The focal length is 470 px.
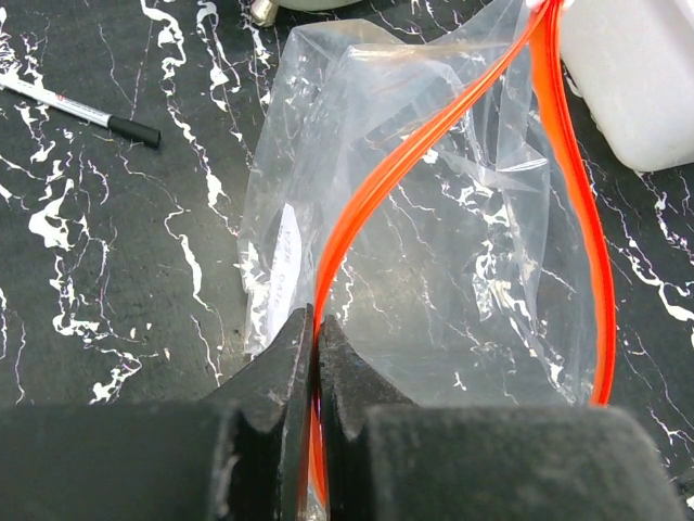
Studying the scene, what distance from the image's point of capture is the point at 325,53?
16.85 inches

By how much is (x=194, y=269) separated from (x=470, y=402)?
0.230m

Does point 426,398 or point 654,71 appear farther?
point 654,71

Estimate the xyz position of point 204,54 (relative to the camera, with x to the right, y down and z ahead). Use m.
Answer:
(-0.127, -0.182, 0.409)

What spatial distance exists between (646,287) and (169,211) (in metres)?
0.408

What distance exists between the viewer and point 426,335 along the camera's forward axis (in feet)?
1.205

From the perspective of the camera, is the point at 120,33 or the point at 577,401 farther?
the point at 120,33

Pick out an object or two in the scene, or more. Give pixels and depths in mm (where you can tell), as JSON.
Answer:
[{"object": "orange-red zipper", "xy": [390, 174]}, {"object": "zip-top bag", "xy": [433, 271], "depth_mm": 385}, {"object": "pen", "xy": [65, 105], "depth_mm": 362}]

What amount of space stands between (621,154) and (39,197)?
19.63 inches

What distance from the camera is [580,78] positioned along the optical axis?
46.3 cm

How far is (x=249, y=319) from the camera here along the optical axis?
13.54 inches

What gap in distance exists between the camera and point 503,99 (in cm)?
44.3

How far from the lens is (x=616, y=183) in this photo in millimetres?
449

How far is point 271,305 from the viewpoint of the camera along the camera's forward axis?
13.68 inches

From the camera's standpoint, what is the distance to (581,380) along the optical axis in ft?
1.254

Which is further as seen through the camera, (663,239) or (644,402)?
(663,239)

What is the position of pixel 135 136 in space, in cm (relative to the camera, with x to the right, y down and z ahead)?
(-17.0, -10.0, 36.7)

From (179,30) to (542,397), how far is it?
1.436ft
